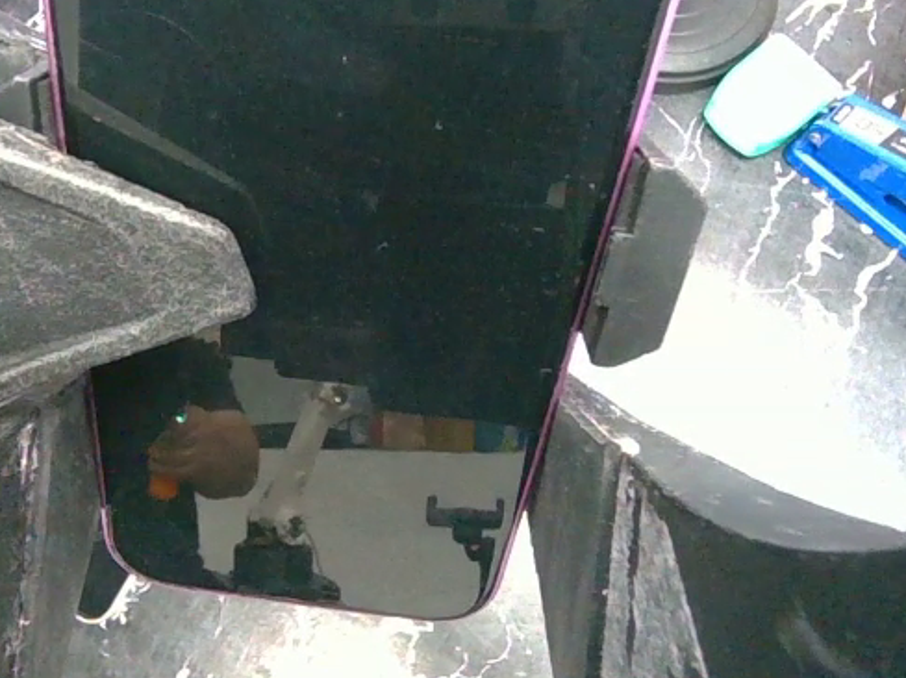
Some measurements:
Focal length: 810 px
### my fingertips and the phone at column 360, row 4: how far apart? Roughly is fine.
About 8cm

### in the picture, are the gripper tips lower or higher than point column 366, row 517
Higher

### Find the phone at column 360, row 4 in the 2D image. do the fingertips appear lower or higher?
Lower

